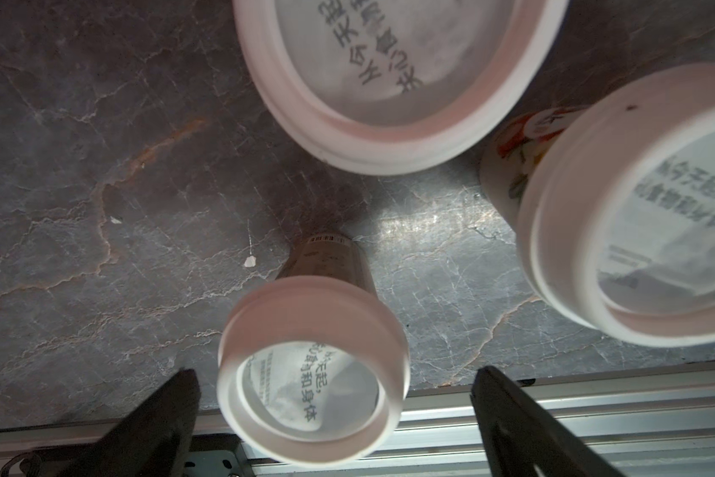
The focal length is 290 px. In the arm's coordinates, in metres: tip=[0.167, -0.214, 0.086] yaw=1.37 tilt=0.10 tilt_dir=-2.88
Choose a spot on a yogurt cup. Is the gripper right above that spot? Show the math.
Yogurt cup: pixel (615, 183)
Spot straight below the gripper: (338, 360)
Offset right in the picture ≈ 0.065 m
Offset up in the picture ≈ 0.064 m
Picture right, in the arm's axes = (cos(yaw), sin(yaw)) = (cos(1.37), sin(1.37)) = (0.199, 0.980)
Picture up, in the arm's axes = (-sin(yaw), cos(yaw)) = (-0.980, 0.199)
Move = offset right * picture right + offset up * picture up = 0.065 * (0.199, 0.980) + 0.064 * (-0.980, 0.199) = (-0.050, 0.076) m
Goal = tip + move = (0.167, -0.214) + (-0.050, 0.076) = (0.117, -0.138) m
Distance to move = sqrt((-0.050)^2 + 0.076^2) = 0.091 m
Lined up (within 0.02 m)? 0.091 >= 0.02, so no
